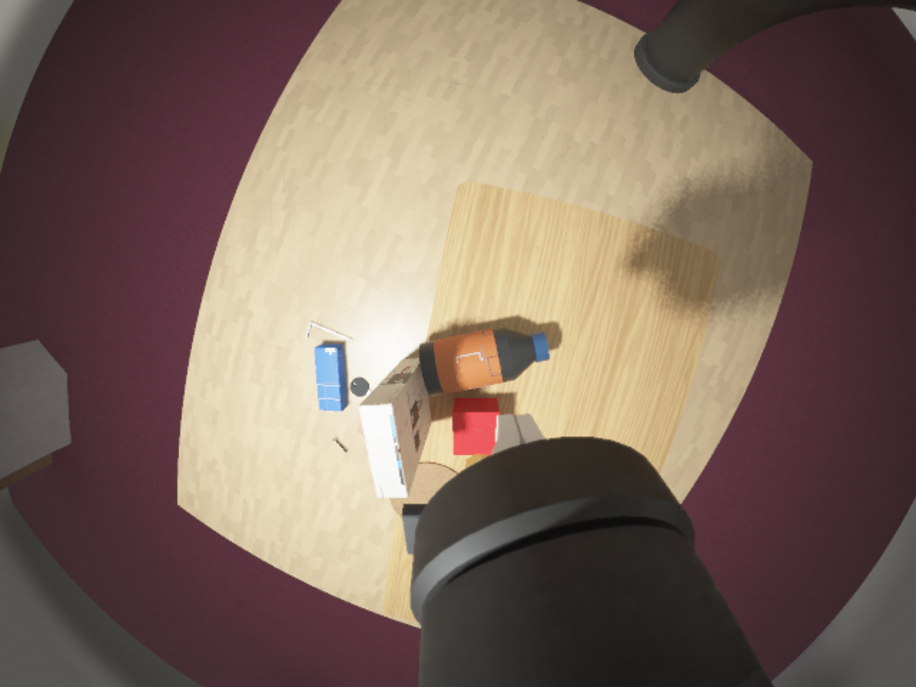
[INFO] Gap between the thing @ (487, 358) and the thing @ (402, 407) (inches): 0.2 inches
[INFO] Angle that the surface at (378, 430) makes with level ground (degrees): 0°
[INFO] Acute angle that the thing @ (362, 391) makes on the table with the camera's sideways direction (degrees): 40°
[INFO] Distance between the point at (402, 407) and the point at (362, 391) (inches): 5.7 inches
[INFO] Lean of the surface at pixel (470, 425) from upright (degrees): 90°
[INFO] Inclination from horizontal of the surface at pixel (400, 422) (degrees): 88°
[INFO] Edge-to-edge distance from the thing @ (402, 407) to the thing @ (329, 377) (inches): 2.7 inches
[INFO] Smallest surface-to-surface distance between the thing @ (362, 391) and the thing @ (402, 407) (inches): 1.1 inches
